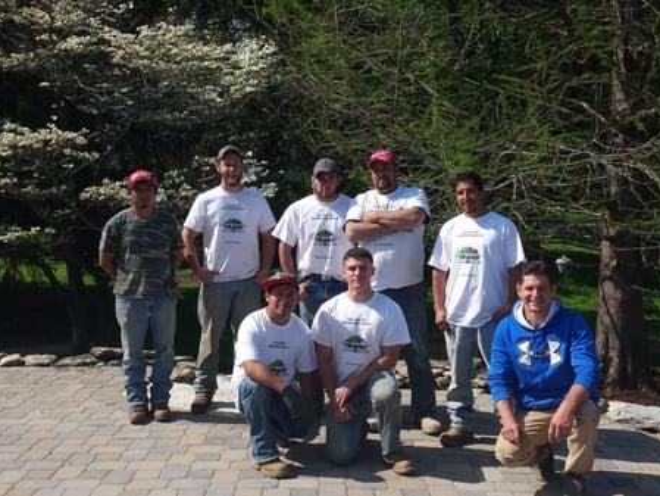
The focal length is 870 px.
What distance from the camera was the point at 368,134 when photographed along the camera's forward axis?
7.35 meters

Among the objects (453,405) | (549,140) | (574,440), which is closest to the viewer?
(574,440)

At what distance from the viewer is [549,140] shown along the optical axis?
6407mm

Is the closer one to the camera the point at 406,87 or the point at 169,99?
the point at 406,87

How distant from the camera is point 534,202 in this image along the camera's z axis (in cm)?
663

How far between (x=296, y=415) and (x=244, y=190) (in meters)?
1.68

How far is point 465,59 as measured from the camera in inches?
285

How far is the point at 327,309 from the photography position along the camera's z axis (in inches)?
193

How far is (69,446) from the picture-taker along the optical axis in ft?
17.1

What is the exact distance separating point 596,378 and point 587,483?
0.64 meters

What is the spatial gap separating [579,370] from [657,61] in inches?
125

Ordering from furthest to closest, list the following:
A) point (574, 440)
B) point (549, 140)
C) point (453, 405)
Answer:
1. point (549, 140)
2. point (453, 405)
3. point (574, 440)

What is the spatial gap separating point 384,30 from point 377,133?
0.88 meters

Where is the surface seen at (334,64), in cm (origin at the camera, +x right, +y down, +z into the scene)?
(4, -157, 740)

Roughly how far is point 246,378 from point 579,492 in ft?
6.02

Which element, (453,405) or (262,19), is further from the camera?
(262,19)

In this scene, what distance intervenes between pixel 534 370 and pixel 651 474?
1112 millimetres

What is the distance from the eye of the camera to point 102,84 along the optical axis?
358 inches

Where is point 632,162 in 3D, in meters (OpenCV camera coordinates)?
(2.25, -0.63, 6.41)

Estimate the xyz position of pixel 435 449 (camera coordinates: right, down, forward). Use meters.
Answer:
(0.63, 1.19, 5.14)

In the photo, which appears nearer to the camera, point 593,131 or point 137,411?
point 137,411

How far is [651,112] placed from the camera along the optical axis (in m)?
6.61

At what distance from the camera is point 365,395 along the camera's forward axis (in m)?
4.78
